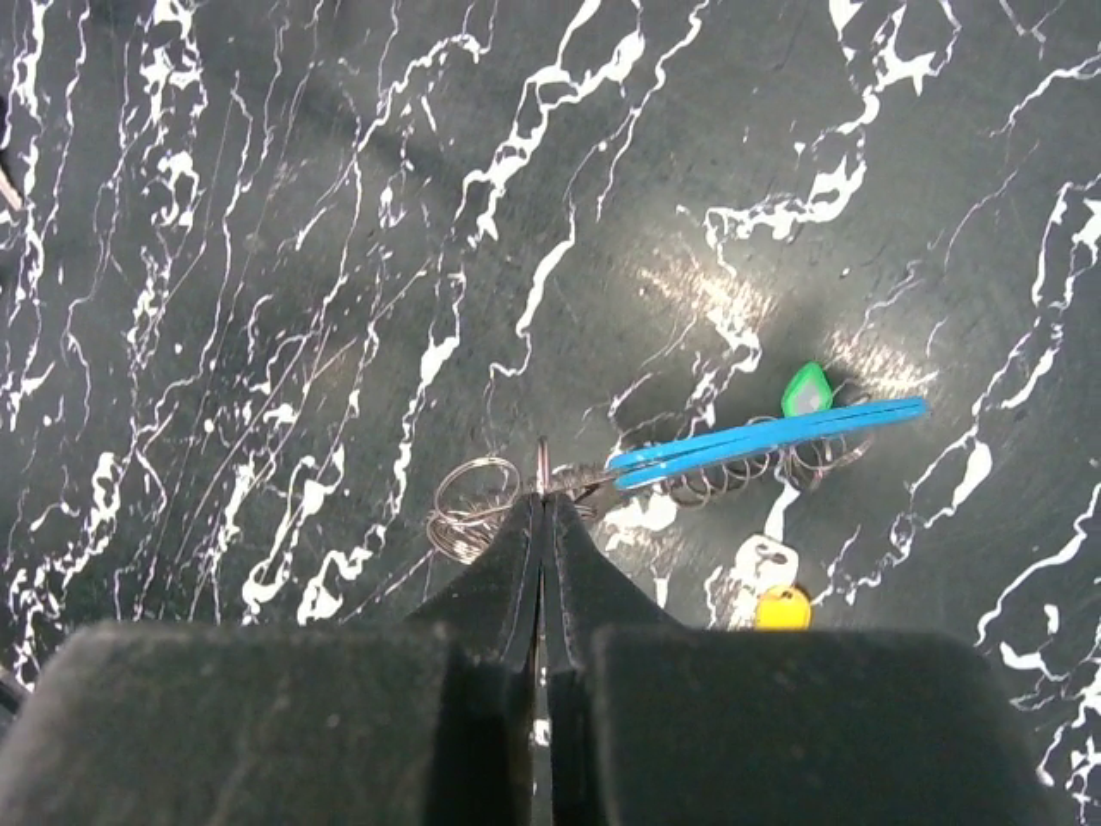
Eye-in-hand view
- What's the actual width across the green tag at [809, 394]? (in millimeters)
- approx. 18 mm
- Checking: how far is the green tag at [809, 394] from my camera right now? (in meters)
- approx. 0.276 m
